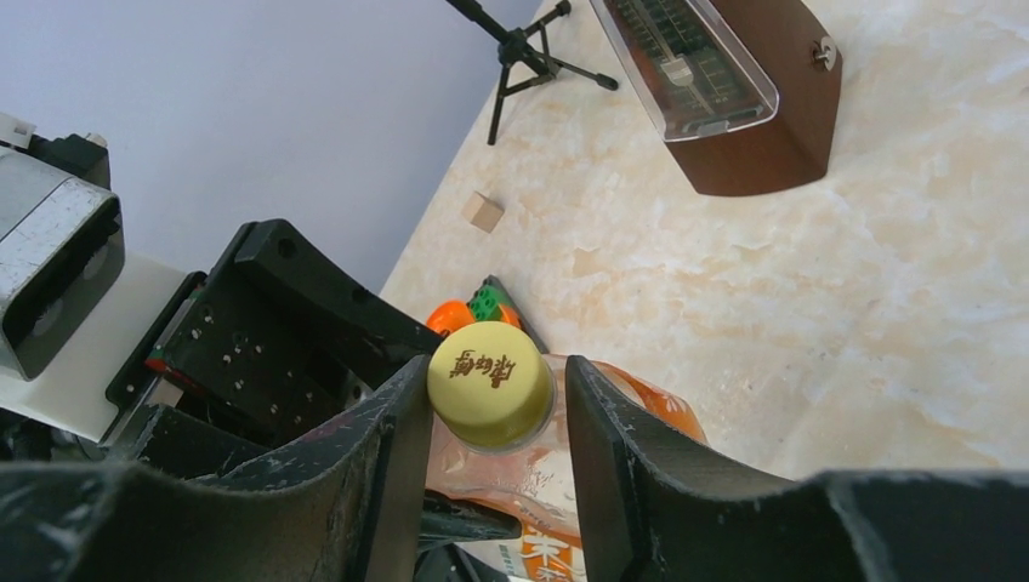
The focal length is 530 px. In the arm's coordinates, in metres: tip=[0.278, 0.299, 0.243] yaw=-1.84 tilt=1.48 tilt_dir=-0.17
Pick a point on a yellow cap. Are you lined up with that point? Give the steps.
Yellow cap: at (492, 382)
Where the gripper would land if lowered vertically: (793, 491)
Error right in the picture ~ 0.013 m (measured in the arm's xy plane; from this camera angle, the point appears left of the landing spot)
Error up in the picture ~ -0.013 m (measured in the arm's xy plane; from this camera angle, the point appears above the landing spot)
Picture right, in the arm's axes = (cos(yaw), sin(yaw)) = (cos(-1.84), sin(-1.84)) = (-0.266, -0.964)
Picture up, in the arm's axes = (-sin(yaw), cos(yaw)) = (0.964, -0.266)
Move = error right * picture right + error up * picture up = 0.013 * (-0.266, -0.964) + (-0.013) * (0.964, -0.266) = (-0.016, -0.009) m
Target = tip + move = (0.278, 0.299) + (-0.016, -0.009) = (0.262, 0.290) m
Length of the move = sqrt((-0.016)**2 + (-0.009)**2) = 0.018 m
Lined up (within 0.02 m)? 0.018 < 0.02, so yes
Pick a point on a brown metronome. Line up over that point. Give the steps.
Brown metronome: at (728, 98)
Where the gripper would land if lowered vertically: (793, 491)
Error right in the picture ~ 0.051 m (measured in the arm's xy plane; from this camera angle, the point appears left of the landing spot)
Error up in the picture ~ 0.201 m
Picture right, in the arm's axes = (cos(yaw), sin(yaw)) = (cos(-1.84), sin(-1.84)) = (-0.266, -0.964)
Picture up, in the arm's axes = (-sin(yaw), cos(yaw)) = (0.964, -0.266)
Move = error right * picture right + error up * picture up = 0.051 * (-0.266, -0.964) + 0.201 * (0.964, -0.266) = (0.180, -0.103) m
Target = tip + move = (0.278, 0.299) + (0.180, -0.103) = (0.458, 0.196) m
Length of the move = sqrt(0.180**2 + (-0.103)**2) = 0.207 m
Lined up before the move (within 0.02 m)? 0.207 >= 0.02, so no
